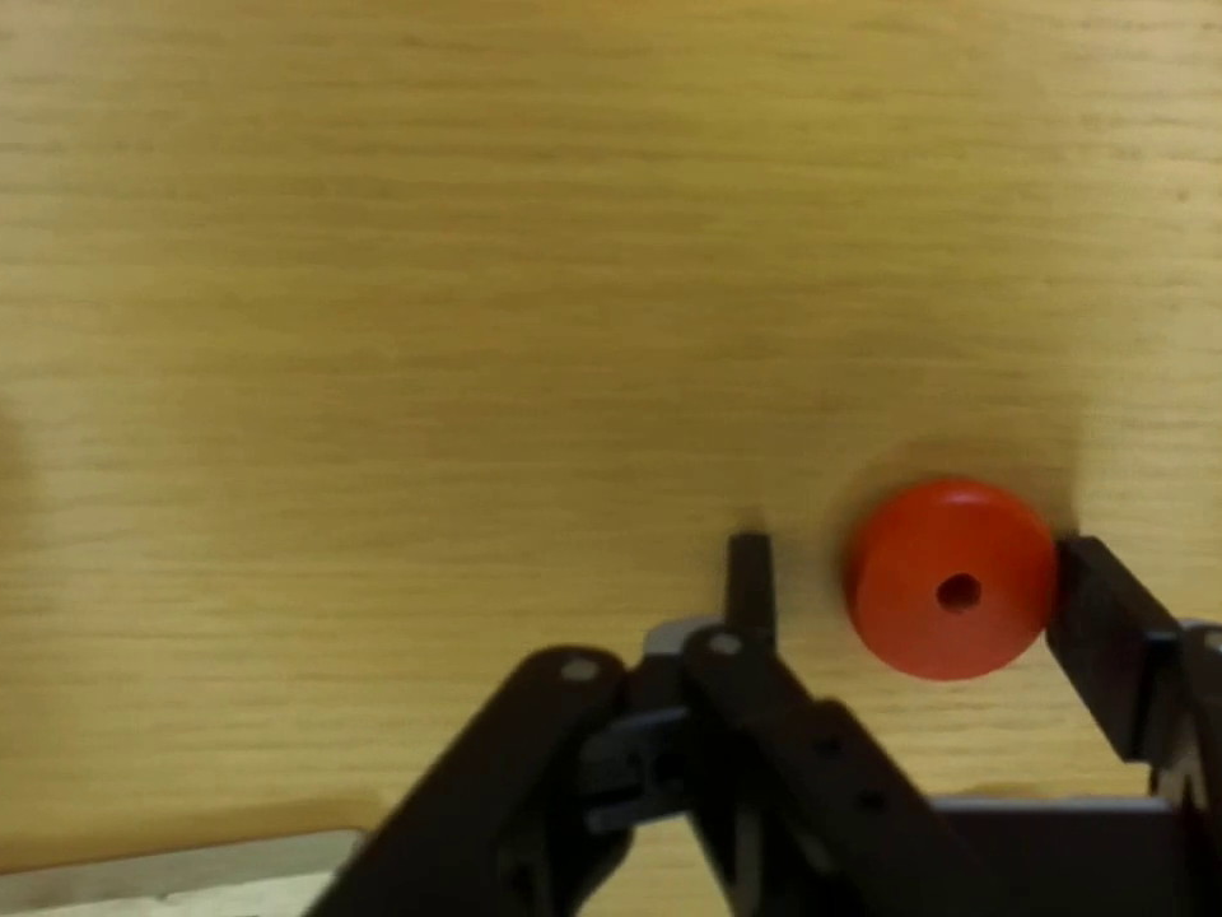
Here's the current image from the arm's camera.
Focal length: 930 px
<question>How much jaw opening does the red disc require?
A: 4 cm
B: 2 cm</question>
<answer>A: 4 cm</answer>
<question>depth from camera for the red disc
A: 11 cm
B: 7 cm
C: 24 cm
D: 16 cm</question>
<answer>D: 16 cm</answer>
